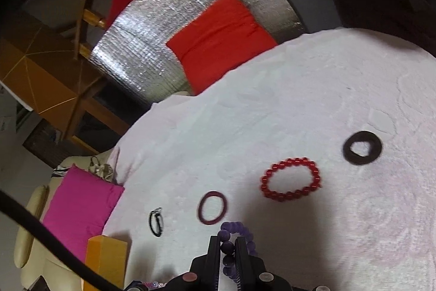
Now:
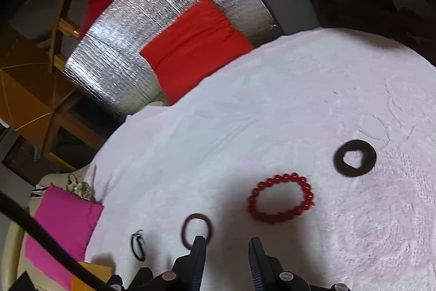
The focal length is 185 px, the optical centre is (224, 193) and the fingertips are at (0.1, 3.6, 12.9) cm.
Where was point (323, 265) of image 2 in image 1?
[325, 242]
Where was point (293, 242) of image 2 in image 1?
[299, 218]
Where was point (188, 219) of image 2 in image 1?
[206, 197]
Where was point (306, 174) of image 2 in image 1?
[316, 160]
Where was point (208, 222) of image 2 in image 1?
[224, 200]
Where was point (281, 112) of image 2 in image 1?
[297, 104]
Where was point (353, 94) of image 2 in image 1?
[365, 90]
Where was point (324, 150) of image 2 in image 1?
[334, 140]
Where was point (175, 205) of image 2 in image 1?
[194, 185]
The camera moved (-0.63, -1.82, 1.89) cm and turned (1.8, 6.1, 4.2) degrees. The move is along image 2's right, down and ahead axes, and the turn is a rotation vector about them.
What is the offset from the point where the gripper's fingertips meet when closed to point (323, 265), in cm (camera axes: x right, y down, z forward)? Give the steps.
In image 1: (325, 242)
Lens distortion: too large to triangulate
Estimated depth ≈ 13.2 cm
Right of the camera ≈ 8.4 cm
Down from the camera ≈ 6.1 cm
From the fingertips = (right, down, depth) - fingertips = (8.4, 6.1, 13.2) - (0.1, 3.6, 12.9) = (8.3, 2.5, 0.3) cm
Between the fingers? no
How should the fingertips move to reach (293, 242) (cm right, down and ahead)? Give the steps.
In image 1: (299, 218)
Lens distortion: small
With the camera's turn undone = (299, 218) rotated by (-1.8, -6.1, -4.2) degrees = (279, 218)
Disparity in y = 218 - 242 = -24 px
Pixels from centre = 218 - 193 = 25 px
Depth = (focal length · move down - pixels from centre · move ahead) / disparity = (185 · (-1.82) - 25 · 1.89) / (-24) = (-336.7 - 47.25) / (-24) = -383.95 / (-24) = 16.0 cm
Right of the camera ≈ 6.4 cm
Down from the camera ≈ 4.6 cm
From the fingertips = (right, down, depth) - fingertips = (6.4, 4.6, 16.0) - (0.1, 3.6, 12.9) = (6.3, 1.0, 3.1) cm
Between the fingers? no
